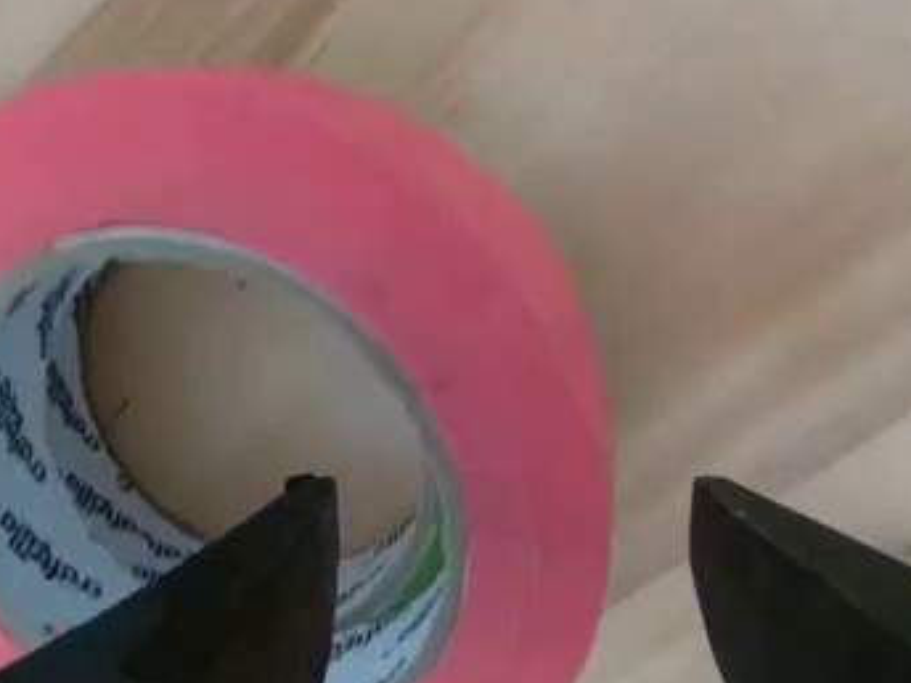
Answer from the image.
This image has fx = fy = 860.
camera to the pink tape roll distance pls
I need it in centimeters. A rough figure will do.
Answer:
10cm.
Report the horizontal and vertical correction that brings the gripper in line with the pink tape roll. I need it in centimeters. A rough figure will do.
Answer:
Left 3cm, then up 5cm.
